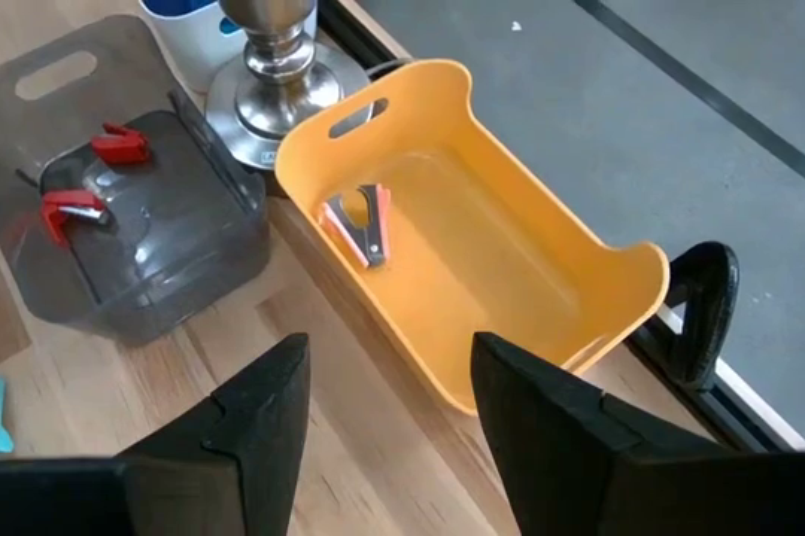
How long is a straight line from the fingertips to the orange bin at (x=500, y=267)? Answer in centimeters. Close to 24.1 cm.
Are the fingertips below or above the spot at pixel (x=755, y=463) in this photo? The fingertips appear above the spot at pixel (x=755, y=463) in the photo.
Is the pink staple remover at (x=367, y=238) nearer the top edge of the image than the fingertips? Yes.
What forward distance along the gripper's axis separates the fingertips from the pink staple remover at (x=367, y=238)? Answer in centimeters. 21.9 cm or so.
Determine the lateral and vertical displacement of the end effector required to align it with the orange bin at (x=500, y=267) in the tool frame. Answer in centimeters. To center the orange bin at (x=500, y=267) on the tool axis, the gripper moves 9.0 cm to the right and 6.0 cm down.
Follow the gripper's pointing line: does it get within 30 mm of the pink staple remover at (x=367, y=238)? no
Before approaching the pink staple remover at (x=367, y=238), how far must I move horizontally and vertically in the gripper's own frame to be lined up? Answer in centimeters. Go 0.1 cm to the left and 4.1 cm down.
